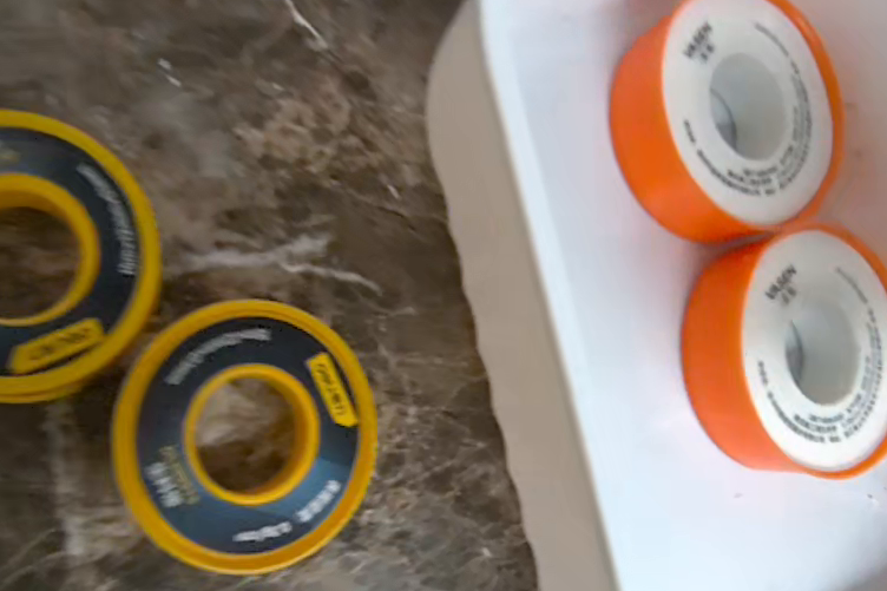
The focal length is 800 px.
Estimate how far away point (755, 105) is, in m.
0.239
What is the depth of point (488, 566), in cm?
21.4
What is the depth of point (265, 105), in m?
0.202
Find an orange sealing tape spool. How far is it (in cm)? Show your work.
Position in the image: (729, 96)
Edge pixels: (680, 2), (771, 229)
Size in pixels = sqrt((771 - 680)**2 + (229 - 2)**2) = 245 px
Real size ~ 6.6 cm
Depth = focal length * real size / size in pixels = 800 * 6.6 / 245 = 21.6 cm
